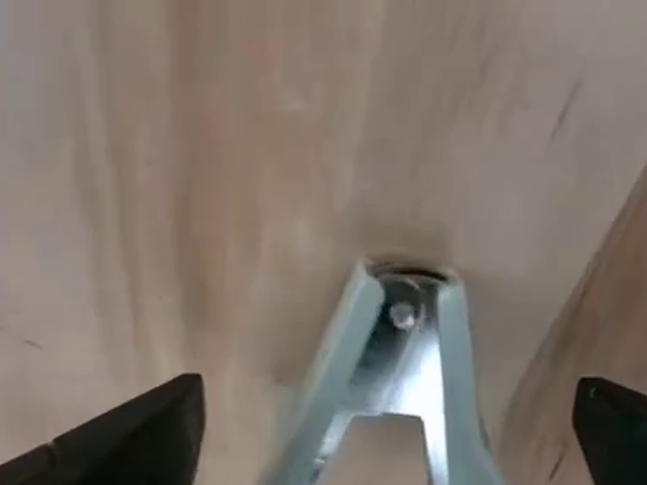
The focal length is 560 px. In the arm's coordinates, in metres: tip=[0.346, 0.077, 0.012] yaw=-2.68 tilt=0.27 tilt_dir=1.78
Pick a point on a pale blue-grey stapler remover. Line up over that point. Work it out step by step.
Pale blue-grey stapler remover: pixel (382, 406)
Where the gripper would land: (393, 378)
Offset right in the picture ≈ -0.003 m
Offset up in the picture ≈ 0.008 m, after correcting for the viewing angle (in raw pixels, the point is below the landing spot)
Picture right, in the arm's axes = (cos(yaw), sin(yaw)) = (cos(-2.68), sin(-2.68)) = (-0.895, -0.445)
Picture up, in the arm's axes = (-sin(yaw), cos(yaw)) = (0.445, -0.895)
Move = offset right * picture right + offset up * picture up = -0.003 * (-0.895, -0.445) + 0.008 * (0.445, -0.895) = (0.006, -0.006) m
Goal = tip + move = (0.346, 0.077) + (0.006, -0.006) = (0.352, 0.071) m
Length of the move = sqrt(0.006^2 + (-0.006)^2) = 0.008 m
Lined up to begin with (within 0.02 m)? 0.008 < 0.02, so yes
